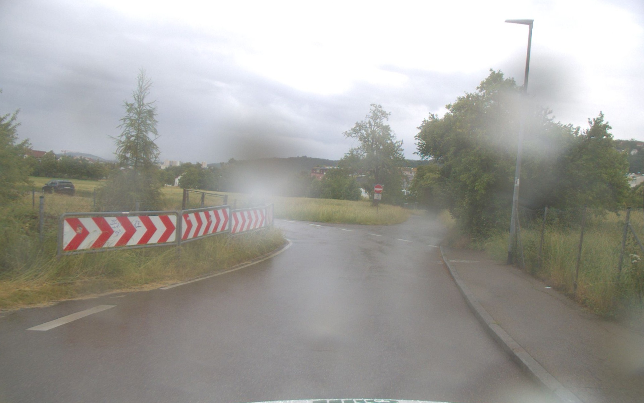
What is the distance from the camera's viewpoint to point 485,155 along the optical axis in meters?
19.5

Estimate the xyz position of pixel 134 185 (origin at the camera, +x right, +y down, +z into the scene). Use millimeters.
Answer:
(-8020, -504, 22512)

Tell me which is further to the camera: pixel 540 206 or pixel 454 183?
pixel 454 183

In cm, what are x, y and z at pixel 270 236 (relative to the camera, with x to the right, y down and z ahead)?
(-164, 106, 1564)

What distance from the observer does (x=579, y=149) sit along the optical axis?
19.2 m

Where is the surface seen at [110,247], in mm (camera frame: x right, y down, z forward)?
(-3759, 811, 9372)

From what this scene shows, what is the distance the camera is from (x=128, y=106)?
2273cm

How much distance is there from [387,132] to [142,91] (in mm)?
37686

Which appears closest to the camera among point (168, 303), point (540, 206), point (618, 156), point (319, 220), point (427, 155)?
point (168, 303)

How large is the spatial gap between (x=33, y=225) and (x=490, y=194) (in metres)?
15.9

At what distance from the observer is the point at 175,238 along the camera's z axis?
10.7 m

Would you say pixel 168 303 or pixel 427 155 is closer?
pixel 168 303

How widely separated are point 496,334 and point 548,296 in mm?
3167

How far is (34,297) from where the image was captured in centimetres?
787

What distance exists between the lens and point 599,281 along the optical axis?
816 centimetres

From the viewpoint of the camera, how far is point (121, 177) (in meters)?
22.1

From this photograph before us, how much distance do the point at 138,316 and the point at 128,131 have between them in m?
17.3

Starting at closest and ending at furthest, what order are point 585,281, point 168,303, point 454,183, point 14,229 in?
point 168,303 → point 585,281 → point 14,229 → point 454,183

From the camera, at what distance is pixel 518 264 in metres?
14.1

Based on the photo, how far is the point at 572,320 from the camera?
7.11 meters

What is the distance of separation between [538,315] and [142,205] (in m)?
17.9

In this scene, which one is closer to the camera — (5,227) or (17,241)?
(17,241)

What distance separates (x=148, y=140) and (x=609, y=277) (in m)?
19.4
